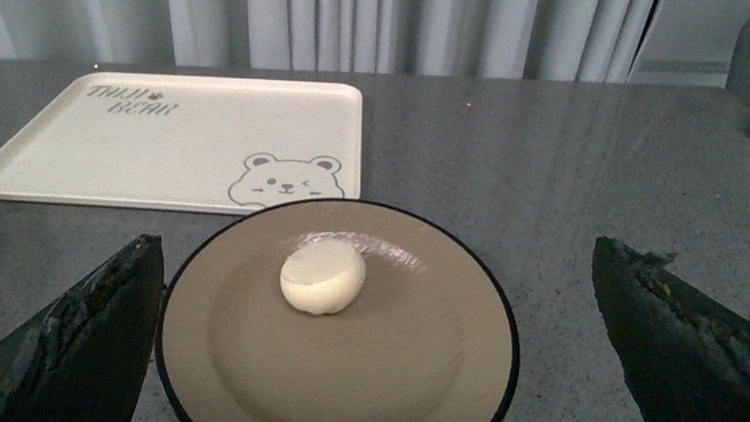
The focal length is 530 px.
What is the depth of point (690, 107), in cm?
68.7
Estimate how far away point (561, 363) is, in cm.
35.0
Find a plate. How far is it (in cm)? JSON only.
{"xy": [413, 366], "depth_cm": 33.8}
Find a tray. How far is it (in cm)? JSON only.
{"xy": [187, 143], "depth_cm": 58.5}
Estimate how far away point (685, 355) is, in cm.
7.7
